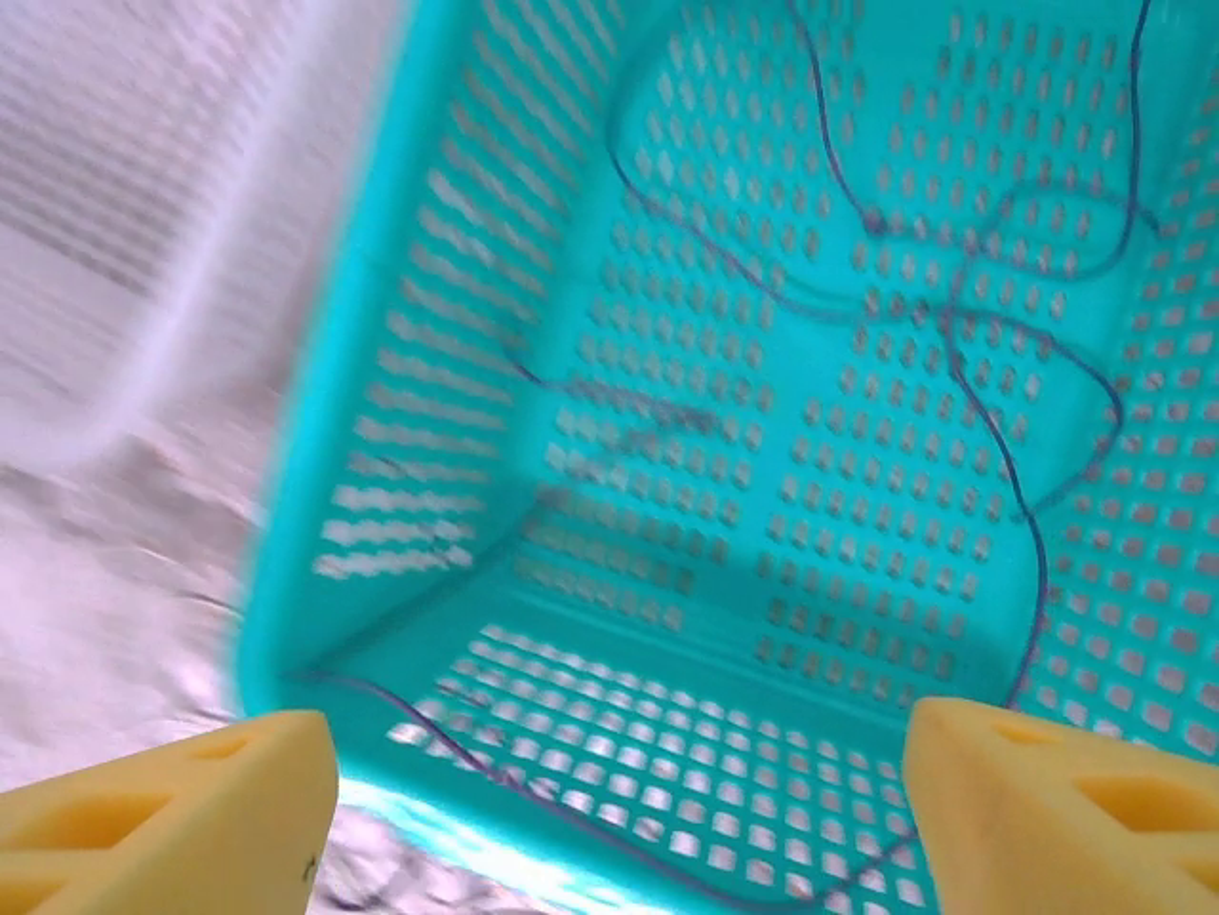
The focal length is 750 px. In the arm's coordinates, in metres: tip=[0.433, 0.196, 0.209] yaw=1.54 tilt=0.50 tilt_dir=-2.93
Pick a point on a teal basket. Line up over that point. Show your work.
Teal basket: pixel (696, 649)
Where the gripper would land: (685, 573)
Offset right in the picture: about 0.003 m
Offset up in the picture: about -0.029 m
Picture right, in the arm's axes = (cos(yaw), sin(yaw)) = (cos(1.54), sin(1.54)) = (0.031, 1.000)
Picture up, in the arm's axes = (-sin(yaw), cos(yaw)) = (-1.000, 0.031)
Move = offset right * picture right + offset up * picture up = 0.003 * (0.031, 1.000) + (-0.029) * (-1.000, 0.031) = (0.029, 0.002) m
New position = tip + move = (0.433, 0.196) + (0.029, 0.002) = (0.462, 0.198) m
Length of the move = sqrt(0.029^2 + 0.002^2) = 0.029 m
Lined up before moving (within 0.02 m)? 0.029 >= 0.02, so no
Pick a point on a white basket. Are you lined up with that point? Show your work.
White basket: pixel (179, 134)
Where the gripper would land: (685, 573)
Offset right in the picture: about -0.214 m
Offset up in the picture: about 0.190 m
Picture right, in the arm's axes = (cos(yaw), sin(yaw)) = (cos(1.54), sin(1.54)) = (0.031, 1.000)
Picture up, in the arm's axes = (-sin(yaw), cos(yaw)) = (-1.000, 0.031)
Move = offset right * picture right + offset up * picture up = -0.214 * (0.031, 1.000) + 0.190 * (-1.000, 0.031) = (-0.197, -0.208) m
New position = tip + move = (0.433, 0.196) + (-0.197, -0.208) = (0.236, -0.012) m
Length of the move = sqrt((-0.197)^2 + (-0.208)^2) = 0.286 m
Lined up (within 0.02 m)? 0.286 >= 0.02, so no
